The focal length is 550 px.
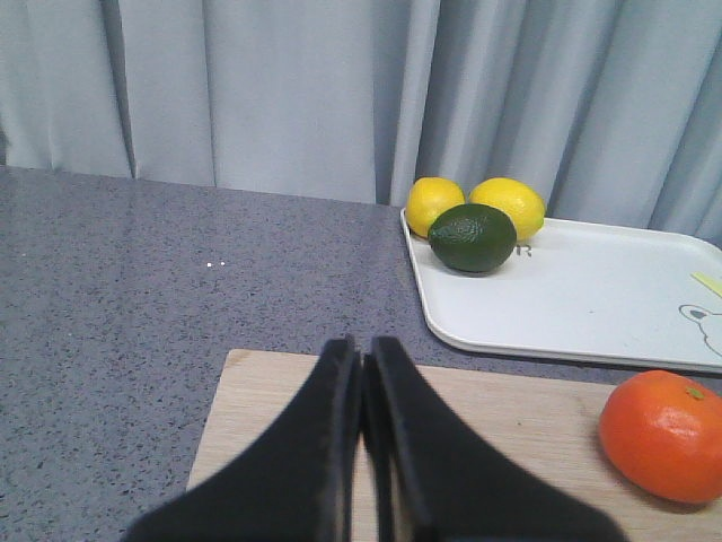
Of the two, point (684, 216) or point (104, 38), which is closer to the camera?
point (104, 38)

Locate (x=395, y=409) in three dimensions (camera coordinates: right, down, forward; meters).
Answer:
(0.005, 0.026, 0.088)

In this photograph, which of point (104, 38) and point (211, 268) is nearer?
point (211, 268)

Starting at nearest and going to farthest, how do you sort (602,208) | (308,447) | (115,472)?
1. (308,447)
2. (115,472)
3. (602,208)

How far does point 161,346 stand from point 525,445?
245 mm

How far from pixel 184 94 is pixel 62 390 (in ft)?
1.152

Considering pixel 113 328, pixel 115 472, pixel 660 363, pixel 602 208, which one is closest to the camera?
pixel 115 472

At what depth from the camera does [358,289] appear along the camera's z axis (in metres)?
0.484

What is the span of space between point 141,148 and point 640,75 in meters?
0.566

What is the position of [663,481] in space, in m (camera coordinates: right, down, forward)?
(0.155, 0.121, 0.286)

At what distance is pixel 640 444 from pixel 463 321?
7.14 inches

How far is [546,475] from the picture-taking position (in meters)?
0.308

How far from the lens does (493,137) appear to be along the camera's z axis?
695mm

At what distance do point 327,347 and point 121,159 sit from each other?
0.575m

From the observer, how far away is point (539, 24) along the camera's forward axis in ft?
2.056

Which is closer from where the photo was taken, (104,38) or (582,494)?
(582,494)

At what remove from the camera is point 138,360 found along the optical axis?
36.6cm

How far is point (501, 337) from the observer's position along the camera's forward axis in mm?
445

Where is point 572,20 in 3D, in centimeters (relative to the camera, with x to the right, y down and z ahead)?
(22.8, -24.3, 60.3)

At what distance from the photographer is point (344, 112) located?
0.612m

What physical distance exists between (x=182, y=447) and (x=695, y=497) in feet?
0.892

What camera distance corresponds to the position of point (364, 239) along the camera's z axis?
1.883 ft

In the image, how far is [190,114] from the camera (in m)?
0.597
